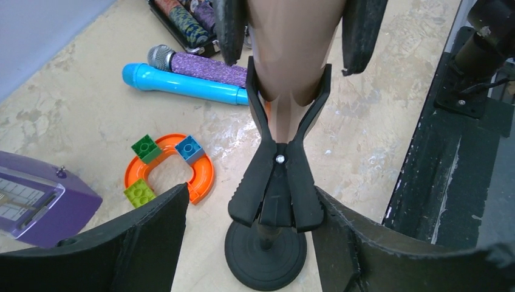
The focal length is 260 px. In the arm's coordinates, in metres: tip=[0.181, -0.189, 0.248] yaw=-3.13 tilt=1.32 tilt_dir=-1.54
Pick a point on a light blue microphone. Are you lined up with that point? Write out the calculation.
Light blue microphone: at (144, 77)
Going straight down, the gripper lands at: (268, 243)
Error right in the picture: about -0.214 m
Error up in the picture: about 0.273 m
Picture right, in the arm's axes = (cos(yaw), sin(yaw)) = (cos(-3.13), sin(-3.13)) = (-1.000, -0.012)
Picture up, in the arm's axes = (-sin(yaw), cos(yaw)) = (0.012, -1.000)
Move = error right * picture right + error up * picture up = -0.214 * (-1.000, -0.012) + 0.273 * (0.012, -1.000) = (0.217, -0.270) m
Goal = tip + move = (0.181, -0.189) + (0.217, -0.270) = (0.398, -0.459) m
Length of the move = sqrt(0.217^2 + (-0.270)^2) = 0.346 m
Lined up (within 0.02 m)? 0.346 >= 0.02, so no
